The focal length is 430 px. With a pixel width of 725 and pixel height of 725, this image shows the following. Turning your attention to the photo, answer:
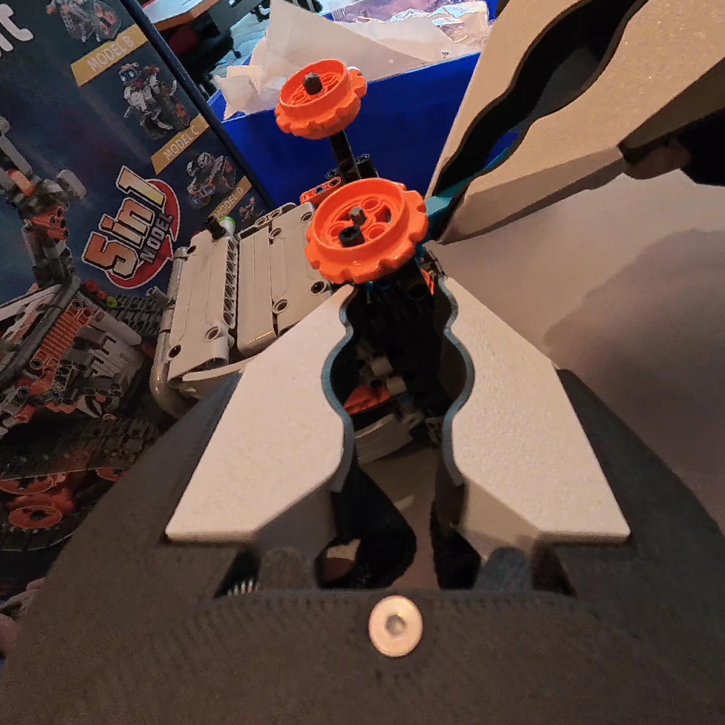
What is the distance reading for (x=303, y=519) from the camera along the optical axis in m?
0.07

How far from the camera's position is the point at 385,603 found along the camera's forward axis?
54 mm

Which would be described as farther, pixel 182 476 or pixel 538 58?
pixel 538 58

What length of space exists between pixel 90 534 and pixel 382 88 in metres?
0.30

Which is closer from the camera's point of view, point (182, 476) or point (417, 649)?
point (417, 649)

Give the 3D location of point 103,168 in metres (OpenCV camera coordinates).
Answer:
(-0.127, -0.098, 0.217)

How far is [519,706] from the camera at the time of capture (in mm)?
45

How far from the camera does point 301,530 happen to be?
0.07 m

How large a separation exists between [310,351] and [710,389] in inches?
7.80

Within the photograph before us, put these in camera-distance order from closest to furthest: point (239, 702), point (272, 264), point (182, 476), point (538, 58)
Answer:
point (239, 702) < point (182, 476) < point (538, 58) < point (272, 264)

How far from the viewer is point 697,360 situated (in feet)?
0.65

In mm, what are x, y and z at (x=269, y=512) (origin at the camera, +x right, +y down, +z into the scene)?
(-14, 22, 69)

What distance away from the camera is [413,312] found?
14.0 centimetres

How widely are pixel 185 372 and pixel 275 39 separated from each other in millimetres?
248

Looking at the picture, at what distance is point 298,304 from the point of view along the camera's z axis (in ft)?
0.53

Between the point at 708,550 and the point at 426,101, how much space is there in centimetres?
30.6

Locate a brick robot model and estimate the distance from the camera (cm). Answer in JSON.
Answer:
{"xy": [242, 289], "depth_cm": 18.0}

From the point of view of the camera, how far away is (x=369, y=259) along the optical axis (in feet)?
0.40
